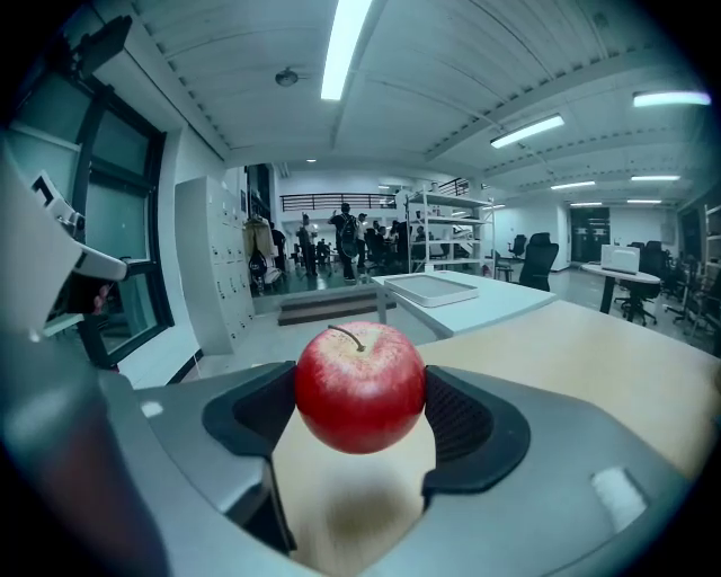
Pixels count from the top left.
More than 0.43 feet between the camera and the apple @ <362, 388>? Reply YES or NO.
NO.
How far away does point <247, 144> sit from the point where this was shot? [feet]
Point <247, 144> sits about 6.7 feet away.
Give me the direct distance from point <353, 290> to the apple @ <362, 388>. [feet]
Around 9.7 feet.
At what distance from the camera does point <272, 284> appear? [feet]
Maybe 10.4 feet.
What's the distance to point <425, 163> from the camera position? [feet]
Looks like 9.8 feet.
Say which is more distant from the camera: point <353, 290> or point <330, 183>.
Point <330, 183> is further away.
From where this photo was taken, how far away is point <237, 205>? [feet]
Estimated at 6.3 feet.
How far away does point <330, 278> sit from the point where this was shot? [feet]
Depth: 12.4 feet.
